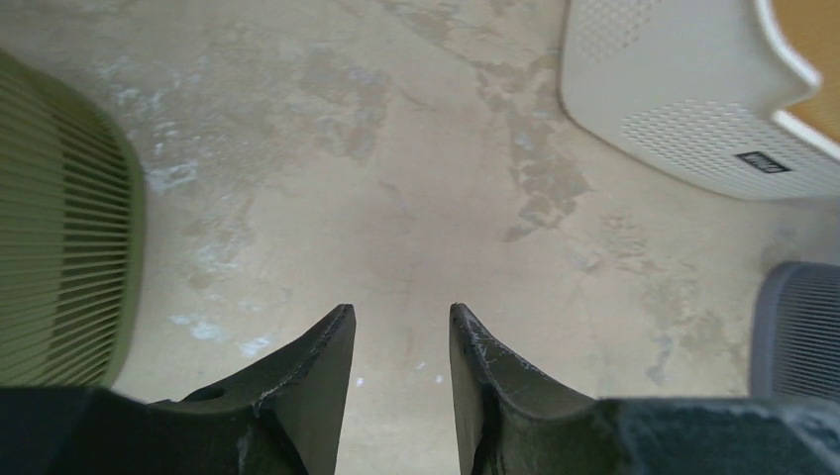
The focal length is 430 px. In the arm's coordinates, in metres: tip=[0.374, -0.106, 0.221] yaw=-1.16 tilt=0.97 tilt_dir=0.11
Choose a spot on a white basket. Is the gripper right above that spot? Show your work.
White basket: pixel (683, 71)
Spot straight below the gripper: (313, 288)
Offset right in the picture ≈ 0.234 m
Offset up in the picture ≈ 0.157 m
Picture right, in the arm's axes = (cos(yaw), sin(yaw)) = (cos(-1.16), sin(-1.16)) = (0.399, -0.917)
Picture up, in the arm's axes = (-sin(yaw), cos(yaw)) = (0.917, 0.399)
Move = offset right * picture right + offset up * picture up = 0.234 * (0.399, -0.917) + 0.157 * (0.917, 0.399) = (0.237, -0.152) m
Goal = tip + move = (0.374, -0.106) + (0.237, -0.152) = (0.611, -0.258) m
Length of the move = sqrt(0.237^2 + (-0.152)^2) = 0.282 m
Lined up (within 0.02 m)? 0.282 >= 0.02, so no
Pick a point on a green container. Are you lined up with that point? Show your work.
Green container: pixel (71, 173)
Spot straight below the gripper: (313, 288)
Offset right in the picture ≈ -0.142 m
Offset up in the picture ≈ 0.067 m
Picture right, in the arm's axes = (cos(yaw), sin(yaw)) = (cos(-1.16), sin(-1.16)) = (0.399, -0.917)
Picture up, in the arm's axes = (-sin(yaw), cos(yaw)) = (0.917, 0.399)
Move = offset right * picture right + offset up * picture up = -0.142 * (0.399, -0.917) + 0.067 * (0.917, 0.399) = (0.005, 0.157) m
Goal = tip + move = (0.374, -0.106) + (0.005, 0.157) = (0.379, 0.051) m
Length of the move = sqrt(0.005^2 + 0.157^2) = 0.157 m
Lined up (within 0.02 m)? 0.157 >= 0.02, so no
